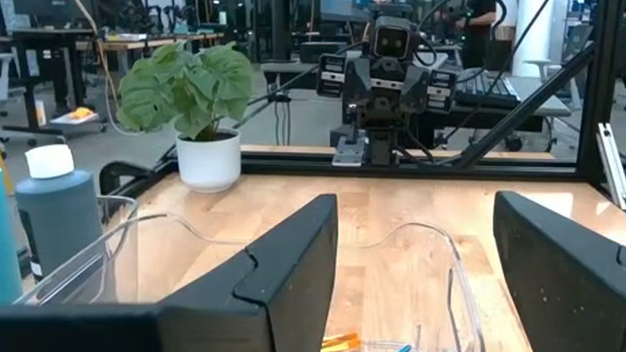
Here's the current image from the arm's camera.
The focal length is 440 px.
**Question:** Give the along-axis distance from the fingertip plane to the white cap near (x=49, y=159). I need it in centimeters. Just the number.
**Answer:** 19.9

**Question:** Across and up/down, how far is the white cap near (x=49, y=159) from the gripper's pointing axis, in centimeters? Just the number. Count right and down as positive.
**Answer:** (-25.0, 7.6)

